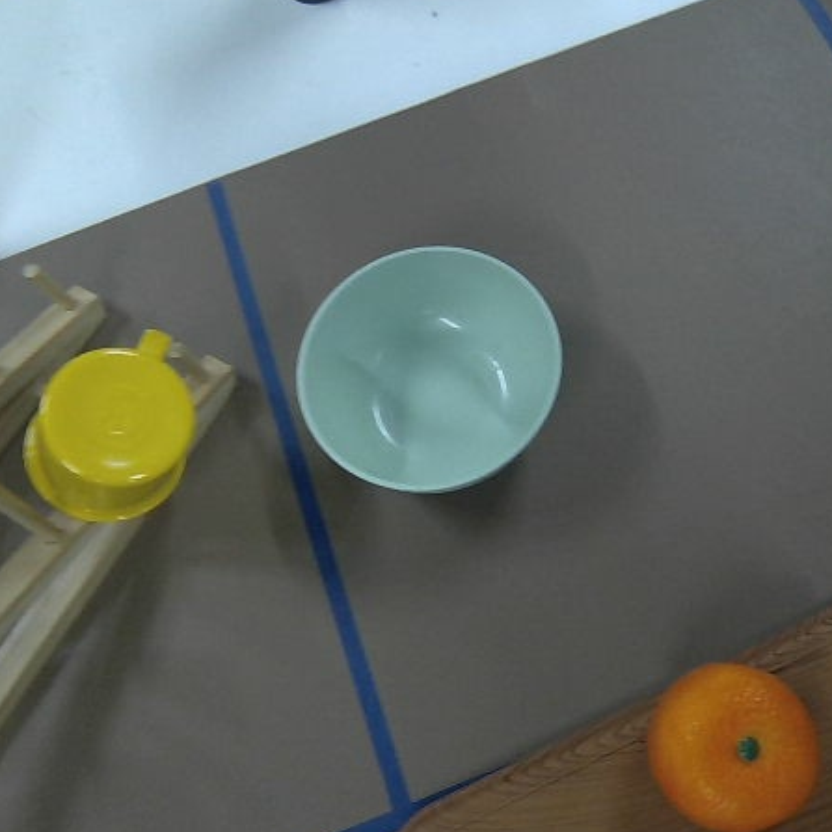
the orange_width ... 7 cm.
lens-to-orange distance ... 36 cm.
